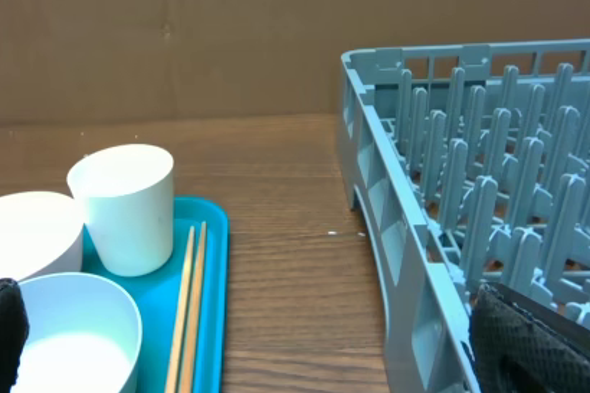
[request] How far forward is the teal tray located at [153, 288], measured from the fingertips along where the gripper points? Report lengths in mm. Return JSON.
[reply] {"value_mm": 201}
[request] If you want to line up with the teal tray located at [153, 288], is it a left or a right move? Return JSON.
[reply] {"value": "left"}
